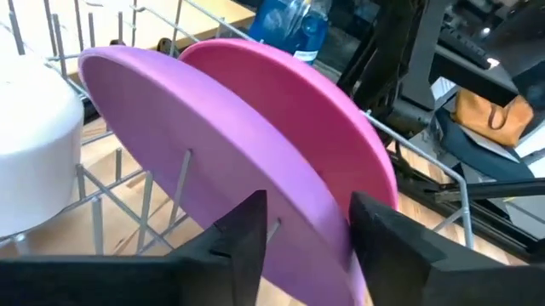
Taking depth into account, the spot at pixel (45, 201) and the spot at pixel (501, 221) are 26 inches apart.
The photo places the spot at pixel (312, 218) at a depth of 3 inches.
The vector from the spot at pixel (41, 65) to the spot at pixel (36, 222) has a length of 4 inches.
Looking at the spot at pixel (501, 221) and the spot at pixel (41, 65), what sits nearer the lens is the spot at pixel (41, 65).
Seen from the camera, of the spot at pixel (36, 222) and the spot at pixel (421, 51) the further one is the spot at pixel (421, 51).
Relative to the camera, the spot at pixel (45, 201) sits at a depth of 7 inches.
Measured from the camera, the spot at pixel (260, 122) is 4 inches away.
